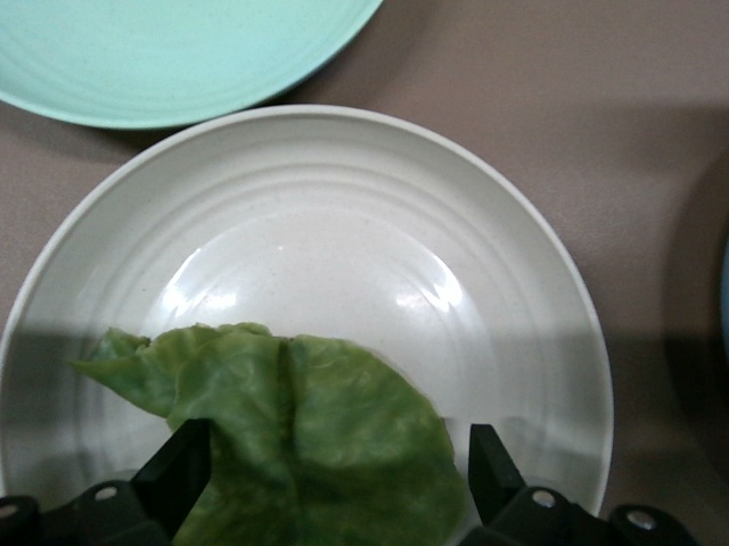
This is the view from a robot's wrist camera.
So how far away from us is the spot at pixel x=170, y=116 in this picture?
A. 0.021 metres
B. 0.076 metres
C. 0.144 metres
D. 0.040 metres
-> C
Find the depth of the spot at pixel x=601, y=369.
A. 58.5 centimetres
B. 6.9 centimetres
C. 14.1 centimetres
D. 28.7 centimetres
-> C
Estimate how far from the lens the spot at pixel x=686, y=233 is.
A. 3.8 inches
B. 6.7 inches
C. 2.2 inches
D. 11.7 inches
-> B
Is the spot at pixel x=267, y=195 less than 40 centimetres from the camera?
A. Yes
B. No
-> A
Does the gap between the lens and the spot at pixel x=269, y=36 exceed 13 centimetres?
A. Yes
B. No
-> A
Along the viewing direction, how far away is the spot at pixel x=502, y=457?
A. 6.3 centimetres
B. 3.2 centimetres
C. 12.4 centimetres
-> C
